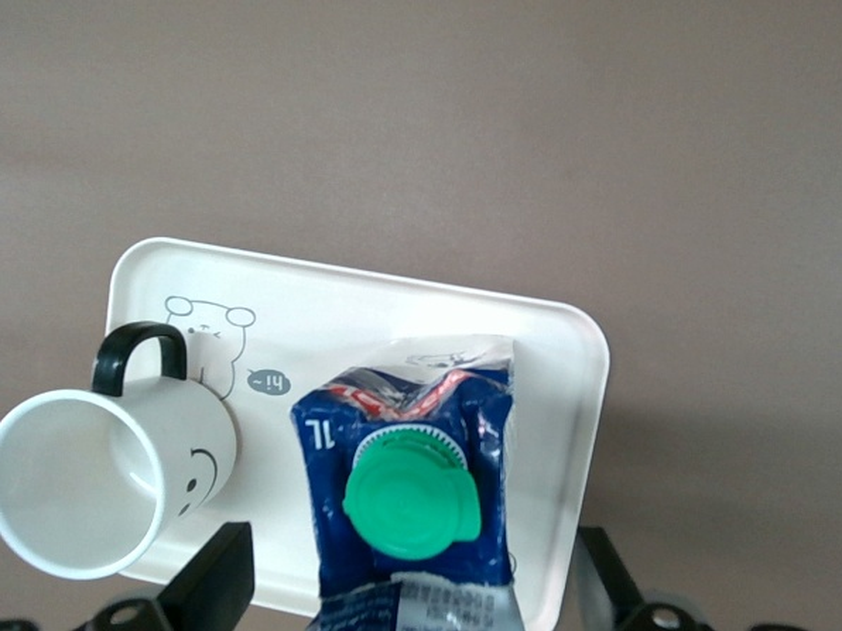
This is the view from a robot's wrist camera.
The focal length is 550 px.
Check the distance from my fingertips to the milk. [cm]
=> 3.4 centimeters
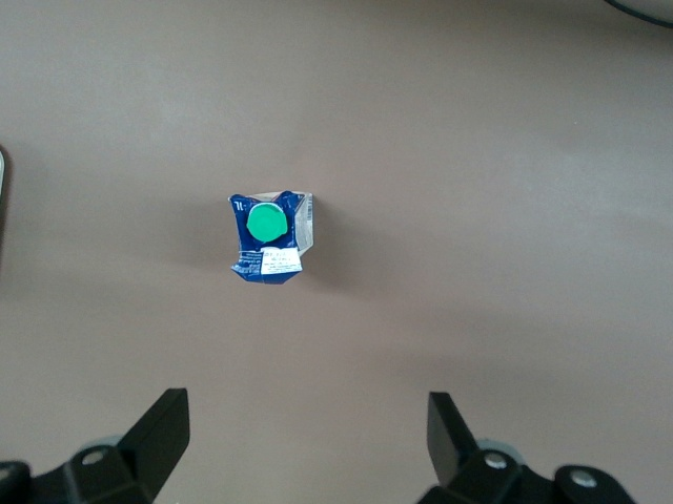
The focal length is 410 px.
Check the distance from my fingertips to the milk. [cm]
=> 21.2 centimeters
